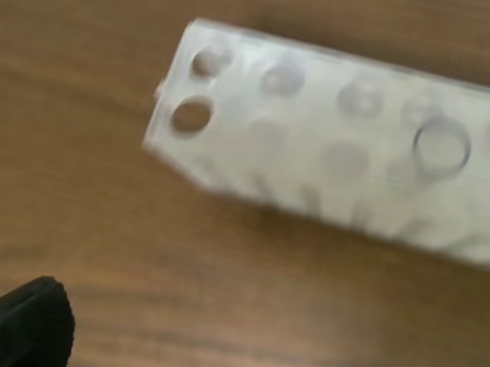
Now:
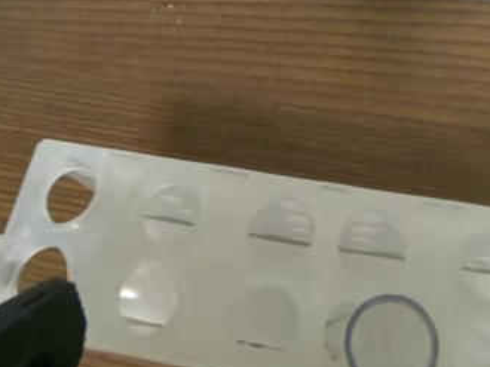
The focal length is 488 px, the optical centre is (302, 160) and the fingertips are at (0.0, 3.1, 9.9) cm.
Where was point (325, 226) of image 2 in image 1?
[391, 101]
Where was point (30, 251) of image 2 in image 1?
[182, 97]
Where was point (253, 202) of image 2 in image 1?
[340, 81]
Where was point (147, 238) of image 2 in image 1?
[265, 98]
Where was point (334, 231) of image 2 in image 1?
[397, 105]
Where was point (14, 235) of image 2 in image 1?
[171, 85]
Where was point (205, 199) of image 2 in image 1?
[307, 74]
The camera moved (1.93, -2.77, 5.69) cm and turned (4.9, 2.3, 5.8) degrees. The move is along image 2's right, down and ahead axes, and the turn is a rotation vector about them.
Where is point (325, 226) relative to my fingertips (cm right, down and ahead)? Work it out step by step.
Same point in image 1: (391, 101)
Lens distortion: small
Without the rotation = (391, 101) rotated by (-4.9, -2.3, -5.8) degrees = (366, 136)
Disparity in y = 136 - 226 = -90 px
Pixels from centre = 136 - 160 = -24 px
Depth = (focal length * move down - pixels from centre * move ahead) / disparity = (488 * (-2.77) - (-24) * 5.69) / (-90) = (-1351.76 - (-136.56)) / (-90) = -1215.2 / (-90) = 13.5 cm
Right of the camera = (x - centre x) * depth / focal length = (325 - 302) * 13.5 / 488 = 0.6 cm
Down from the camera = (y - centre y) * depth / focal length = (226 - 160) * 13.5 / 488 = 1.8 cm
Offset = (right, down, depth) - fingertips = (0.6, 1.8, 13.5) - (0.0, 3.1, 9.9) = (0.6, -1.3, 3.6) cm
Between the fingers? no
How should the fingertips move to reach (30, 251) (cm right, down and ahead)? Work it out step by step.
Same point in image 1: (182, 97)
Lens distortion: small
Without the rotation = (182, 97) rotated by (-4.9, -2.3, -5.8) degrees = (158, 152)
Disparity in x = 158 - 30 = 128 px
Pixels from centre = 158 - 302 = -144 px
Depth = (focal length * move right - pixels from centre * move ahead) / disparity = (488 * 1.93 - (-144) * 5.69) / 128 = (941.84 - (-819.36)) / 128 = 1761.2 / 128 = 13.8 cm
Right of the camera = (x - centre x) * depth / focal length = (30 - 302) * 13.8 / 488 = -7.7 cm
Down from the camera = (y - centre y) * depth / focal length = (251 - 160) * 13.8 / 488 = 2.6 cm
Offset = (right, down, depth) - fingertips = (-7.7, 2.6, 13.8) - (0.0, 3.1, 9.9) = (-7.7, -0.5, 3.9) cm
Between the fingers? no
